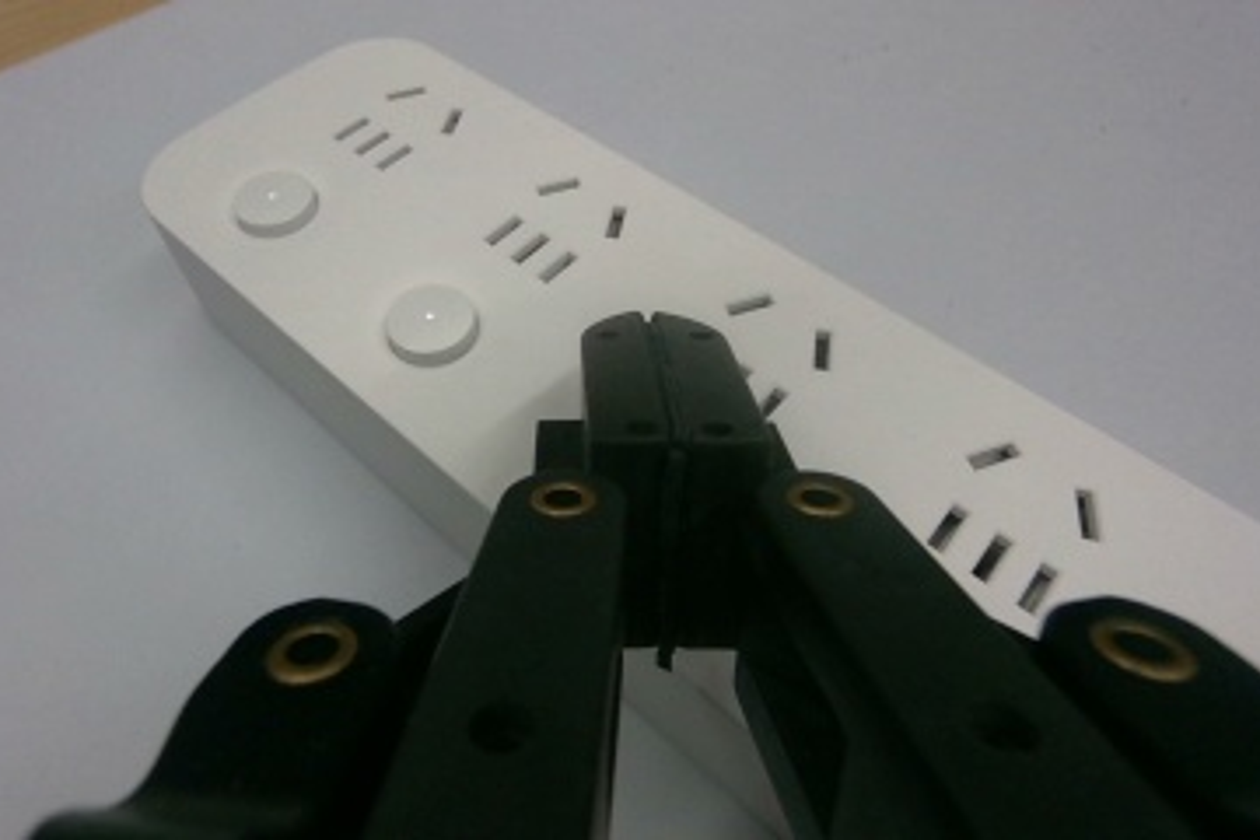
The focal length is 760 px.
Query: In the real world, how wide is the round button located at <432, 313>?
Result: roughly 1.4 centimeters
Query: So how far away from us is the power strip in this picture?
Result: roughly 13.5 centimeters
